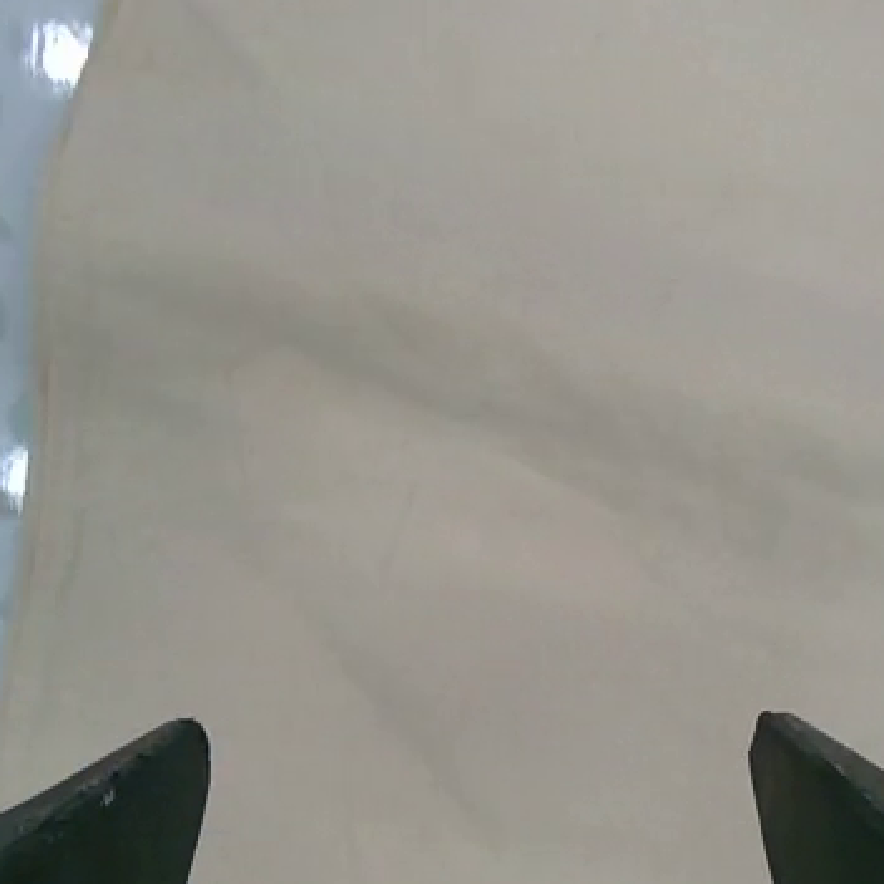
lateral correction for the cloth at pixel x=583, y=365: right
gripper advance to level with the cloth: 16.8 cm
